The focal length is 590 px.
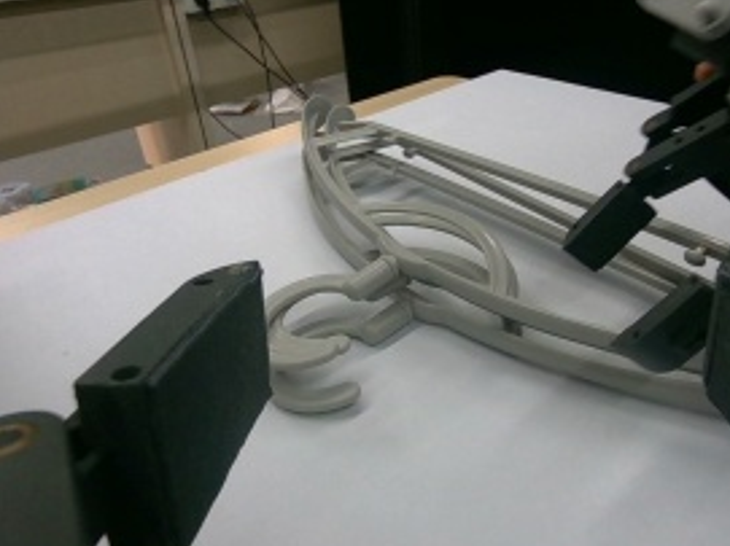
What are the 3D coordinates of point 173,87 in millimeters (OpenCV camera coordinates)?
(-532, -526, 1706)

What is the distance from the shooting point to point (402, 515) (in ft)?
0.724

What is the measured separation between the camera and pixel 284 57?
1.811 metres

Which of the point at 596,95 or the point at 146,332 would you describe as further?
the point at 596,95

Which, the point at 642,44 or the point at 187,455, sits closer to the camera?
the point at 187,455

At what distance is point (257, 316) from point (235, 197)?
0.381 metres

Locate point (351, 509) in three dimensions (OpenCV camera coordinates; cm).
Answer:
(-0.4, 8.9, 22.5)

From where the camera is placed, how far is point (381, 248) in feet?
1.027

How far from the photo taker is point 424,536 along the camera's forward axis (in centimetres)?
21.2

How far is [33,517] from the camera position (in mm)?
57

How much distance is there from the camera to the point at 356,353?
0.299m

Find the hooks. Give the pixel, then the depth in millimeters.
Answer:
(319, 345), 279 millimeters

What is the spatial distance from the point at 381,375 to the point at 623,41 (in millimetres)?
1023

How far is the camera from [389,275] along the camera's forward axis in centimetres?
29.8

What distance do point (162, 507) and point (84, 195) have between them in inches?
20.81

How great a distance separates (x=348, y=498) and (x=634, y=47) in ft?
3.533

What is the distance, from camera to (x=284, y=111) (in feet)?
7.028

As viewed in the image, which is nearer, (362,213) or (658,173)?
(658,173)
